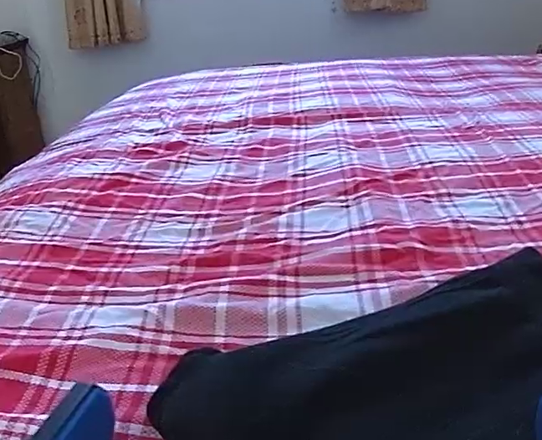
Tell me the distance from the camera to the point at (30, 262). Report lengths in m. Round it. Answer: Around 0.47 m
Estimate how far from the lens the point at (136, 365) is. Report lengths in m. Round it. Answer: Around 0.33 m
I need to know which of the point at (345, 414) and the point at (33, 352) is farther from the camera. Answer: The point at (33, 352)
Quick check: how far is the point at (30, 262) from the point at (355, 365), in m? Round it. Answer: Around 0.35 m
Depth check: which is nearer the camera, the point at (32, 274) or the point at (355, 365)? Answer: The point at (355, 365)
In this picture, how far from the camera is the point at (344, 115), in m? Round it. Answer: Around 0.86 m
